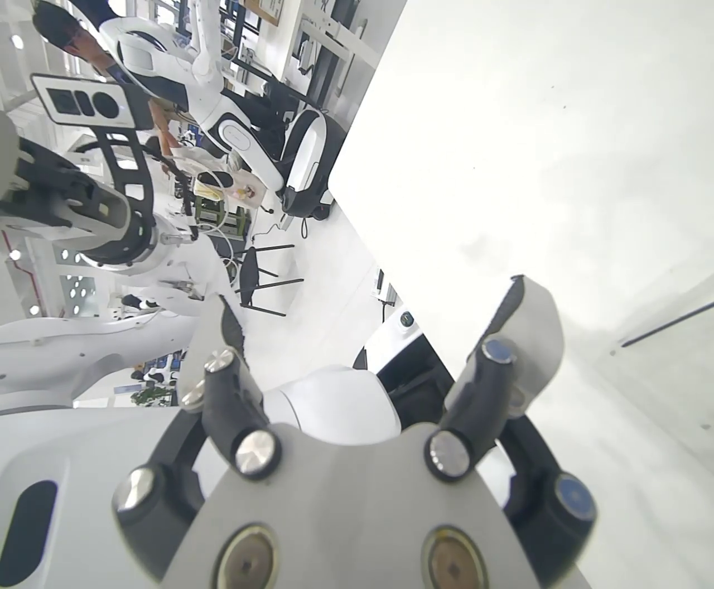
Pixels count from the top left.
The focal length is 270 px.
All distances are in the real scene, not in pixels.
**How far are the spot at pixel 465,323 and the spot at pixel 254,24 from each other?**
106.3 in

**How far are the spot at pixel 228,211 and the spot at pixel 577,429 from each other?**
176.1 in

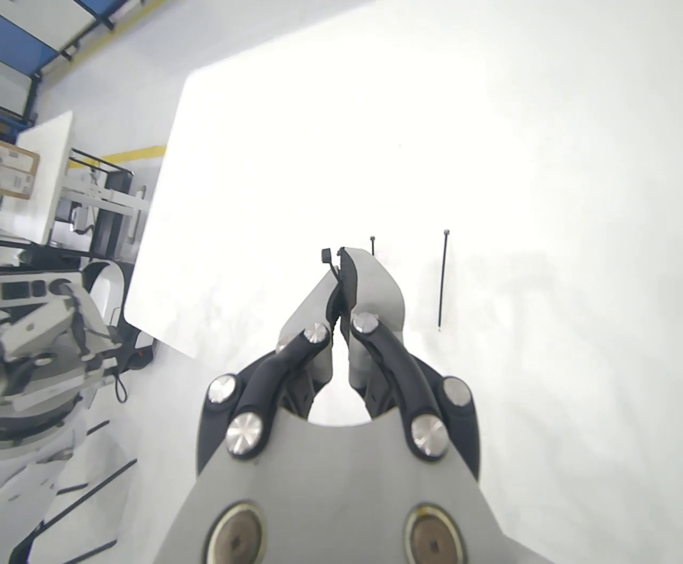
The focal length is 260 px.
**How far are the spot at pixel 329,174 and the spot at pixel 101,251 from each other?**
88.4 in

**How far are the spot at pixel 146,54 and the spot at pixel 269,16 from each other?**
51.4 in

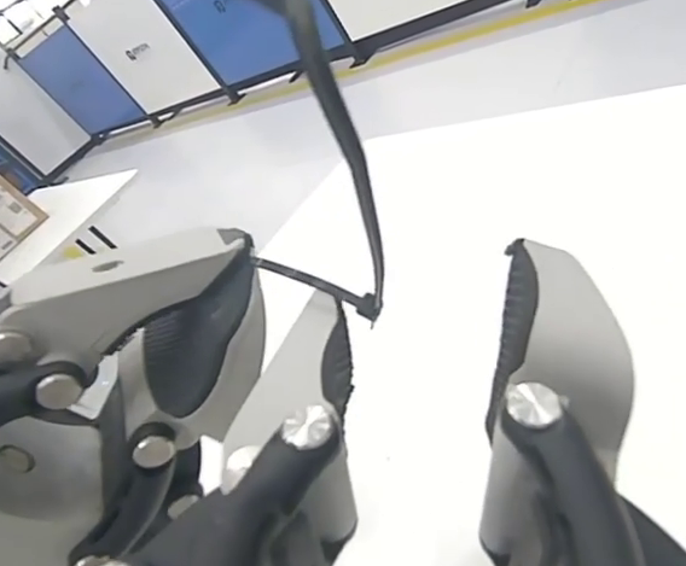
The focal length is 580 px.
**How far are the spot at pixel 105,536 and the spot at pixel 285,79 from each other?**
132.5 in

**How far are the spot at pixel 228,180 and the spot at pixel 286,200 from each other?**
22.8 in

